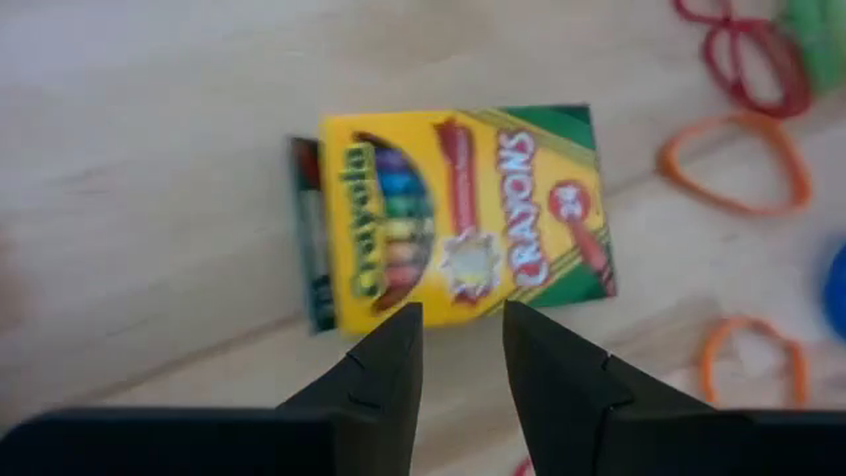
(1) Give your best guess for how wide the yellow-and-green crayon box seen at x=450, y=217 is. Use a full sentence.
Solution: To grasp the yellow-and-green crayon box seen at x=450, y=217, the gripper must open about 96 mm.
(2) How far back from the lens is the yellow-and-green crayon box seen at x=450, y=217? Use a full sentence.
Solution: In this image, the depth of the yellow-and-green crayon box seen at x=450, y=217 is roughly 142 mm.
